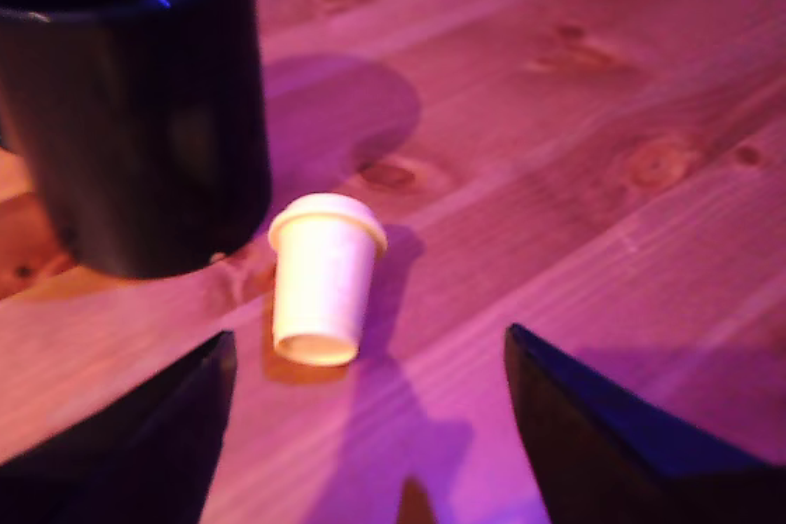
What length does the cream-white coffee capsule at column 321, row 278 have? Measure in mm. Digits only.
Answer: 55
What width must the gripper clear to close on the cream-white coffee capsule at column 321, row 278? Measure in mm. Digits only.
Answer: 28
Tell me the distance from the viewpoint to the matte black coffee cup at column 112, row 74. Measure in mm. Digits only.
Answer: 157
